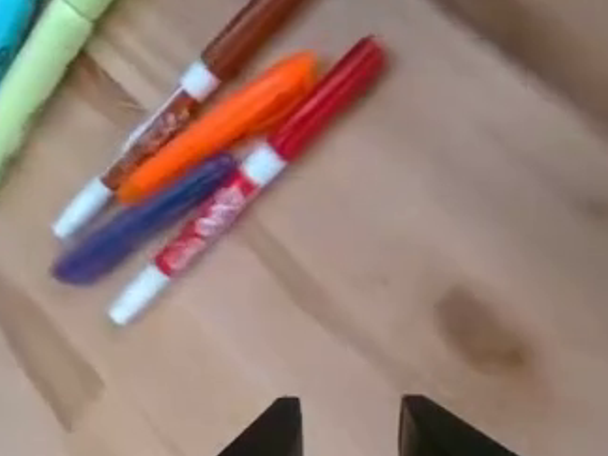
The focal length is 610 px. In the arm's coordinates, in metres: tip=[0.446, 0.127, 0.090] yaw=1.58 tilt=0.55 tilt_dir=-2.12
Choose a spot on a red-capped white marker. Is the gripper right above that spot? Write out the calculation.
Red-capped white marker: at (344, 87)
Where the gripper would land: (459, 355)
Offset right in the image ≈ -0.035 m
Offset up in the image ≈ 0.083 m
Image right, in the arm's axes = (cos(yaw), sin(yaw)) = (cos(1.58), sin(1.58)) = (-0.009, 1.000)
Image up, in the arm's axes = (-sin(yaw), cos(yaw)) = (-1.000, -0.009)
Move = offset right · image right + offset up · image up = -0.035 · (-0.009, 1.000) + 0.083 · (-1.000, -0.009) = (-0.083, -0.036) m
New position = tip + move = (0.446, 0.127) + (-0.083, -0.036) = (0.363, 0.091) m
Distance to move = √((-0.083)² + (-0.036)²) = 0.090 m
Lined up (within 0.02 m)? 0.090 ≥ 0.02, so no
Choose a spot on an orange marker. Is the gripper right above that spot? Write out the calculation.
Orange marker: at (259, 106)
Where the gripper would land: (459, 355)
Offset right in the image ≈ -0.063 m
Offset up in the image ≈ 0.081 m
Image right, in the arm's axes = (cos(yaw), sin(yaw)) = (cos(1.58), sin(1.58)) = (-0.009, 1.000)
Image up, in the arm's axes = (-sin(yaw), cos(yaw)) = (-1.000, -0.009)
Move = offset right · image right + offset up · image up = -0.063 · (-0.009, 1.000) + 0.081 · (-1.000, -0.009) = (-0.080, -0.064) m
New position = tip + move = (0.446, 0.127) + (-0.080, -0.064) = (0.366, 0.063) m
Distance to move = √((-0.080)² + (-0.064)²) = 0.102 m
Lined up (within 0.02 m)? 0.102 ≥ 0.02, so no
